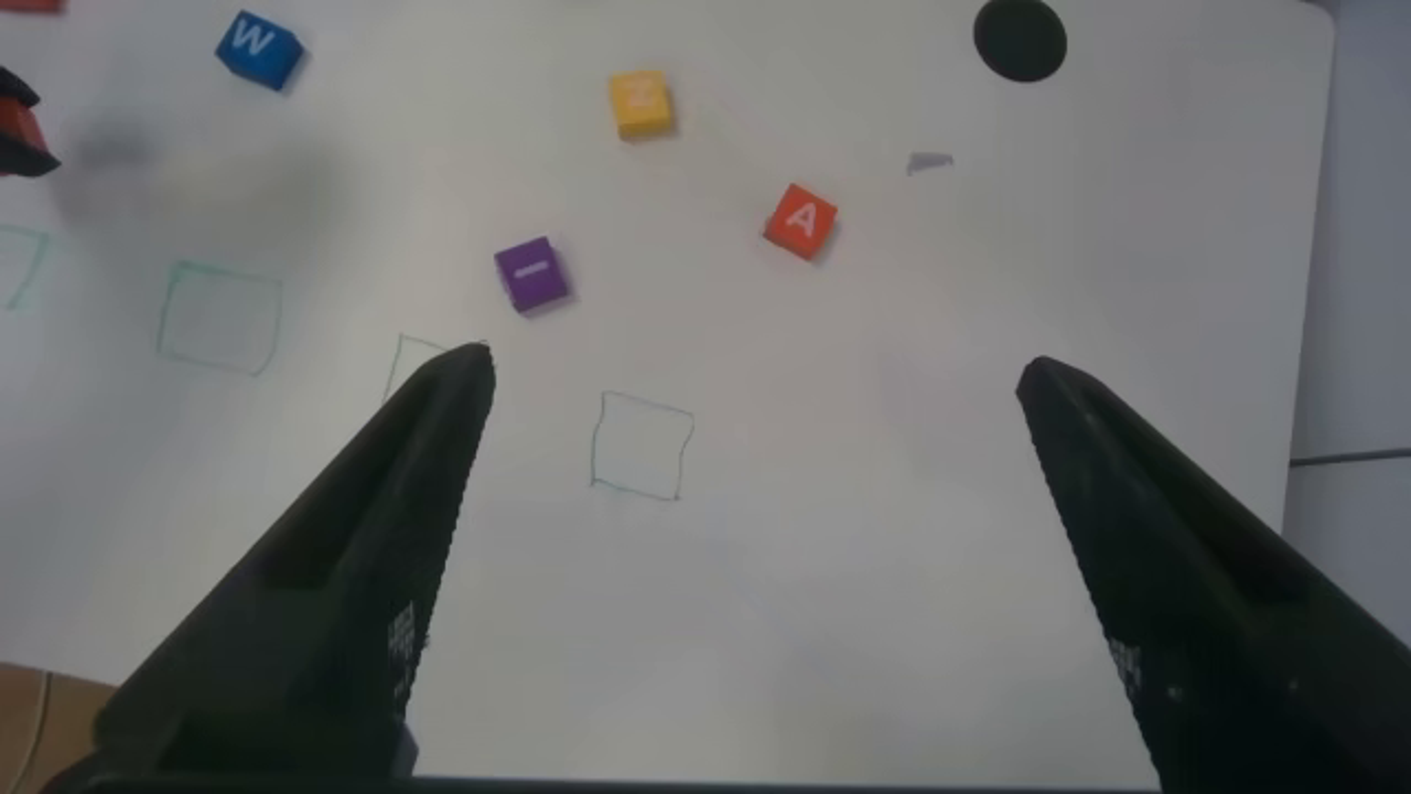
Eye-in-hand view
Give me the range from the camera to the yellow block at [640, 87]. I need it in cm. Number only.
38.9

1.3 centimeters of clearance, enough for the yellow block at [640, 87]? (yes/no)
No

